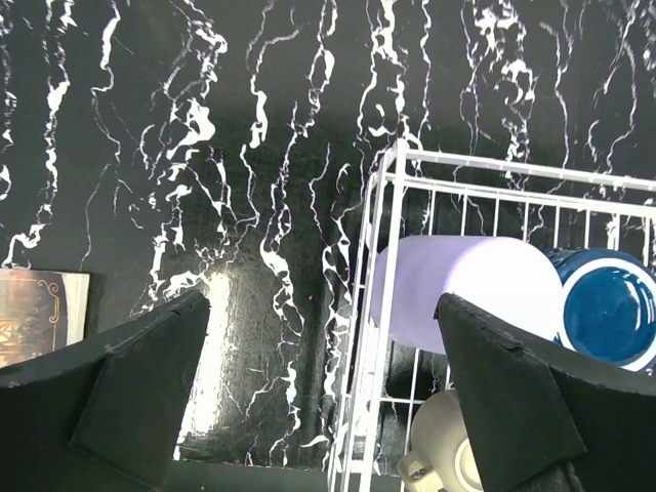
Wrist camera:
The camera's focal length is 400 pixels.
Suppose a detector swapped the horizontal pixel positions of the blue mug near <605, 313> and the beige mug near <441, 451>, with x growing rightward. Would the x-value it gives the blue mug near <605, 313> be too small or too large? Too small
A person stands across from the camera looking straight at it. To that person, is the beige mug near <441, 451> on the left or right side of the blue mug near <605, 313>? Right
